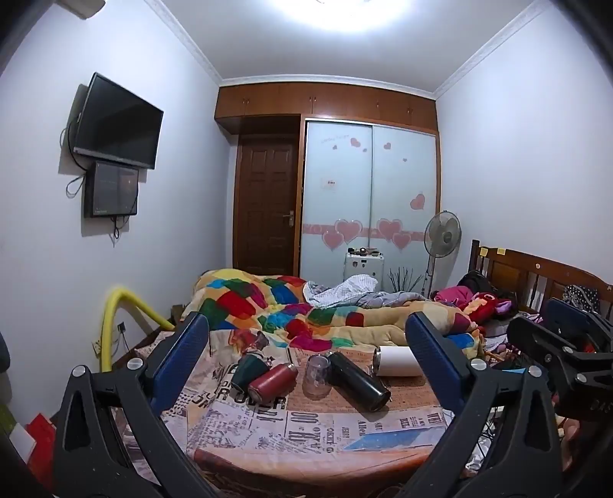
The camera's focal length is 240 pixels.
The surface at x=225, y=200 and the surface at x=333, y=141 sit about 163 centimetres from each other.
The picture puts the surface at x=487, y=324 at a depth of 97 centimetres.
From where the picture was taken, the surface at x=225, y=200 is about 302 centimetres away.
